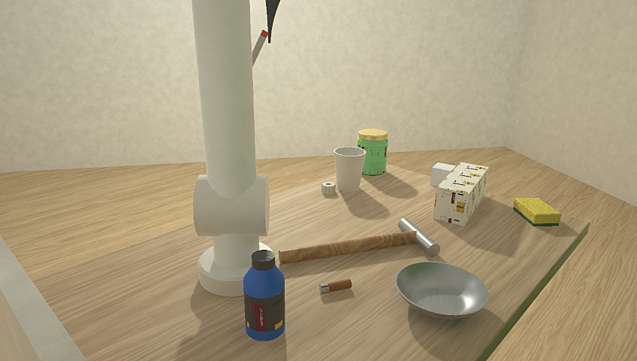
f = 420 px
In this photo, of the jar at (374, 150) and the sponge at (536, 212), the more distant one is the jar.
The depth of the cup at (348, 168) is 101.2 cm.
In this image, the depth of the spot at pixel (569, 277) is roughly 223.1 cm.
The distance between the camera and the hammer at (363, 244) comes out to 76.2 cm.
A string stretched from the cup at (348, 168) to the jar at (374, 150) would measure 13.9 cm.
